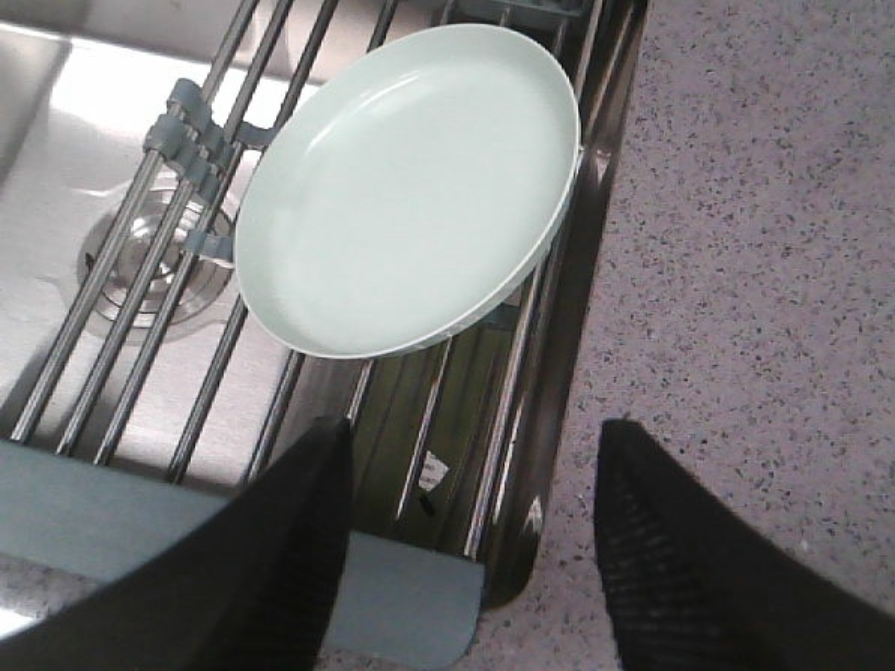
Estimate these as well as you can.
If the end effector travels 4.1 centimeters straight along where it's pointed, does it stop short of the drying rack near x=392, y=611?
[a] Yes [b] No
[a] Yes

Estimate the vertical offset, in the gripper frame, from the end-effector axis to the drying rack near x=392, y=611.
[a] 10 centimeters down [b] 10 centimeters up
[a] 10 centimeters down

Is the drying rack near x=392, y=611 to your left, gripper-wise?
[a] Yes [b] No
[a] Yes

